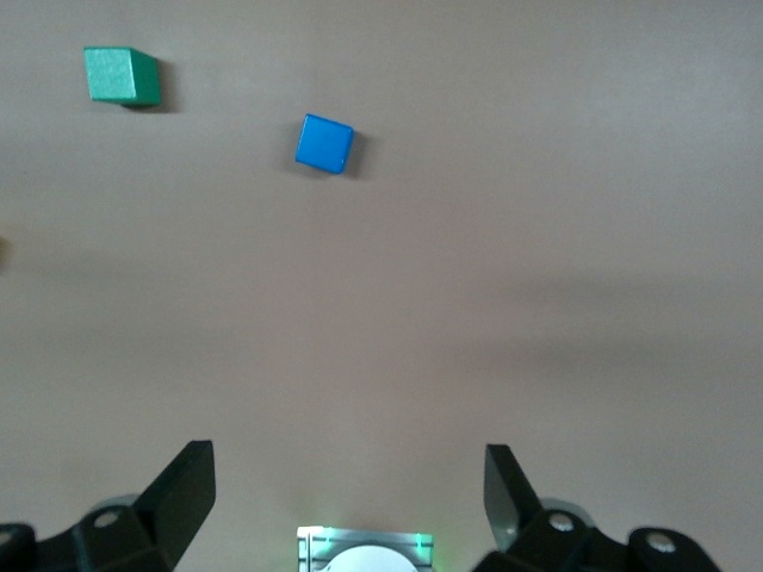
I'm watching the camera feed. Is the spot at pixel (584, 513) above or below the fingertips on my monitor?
The spot at pixel (584, 513) appears below the fingertips in the photo.
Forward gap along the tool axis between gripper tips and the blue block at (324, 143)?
33.3 centimetres ahead.
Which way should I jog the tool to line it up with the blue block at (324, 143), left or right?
Left for the blue block at (324, 143).
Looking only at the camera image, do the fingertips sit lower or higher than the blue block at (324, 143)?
In the camera image, the fingertips appear lower than the blue block at (324, 143).
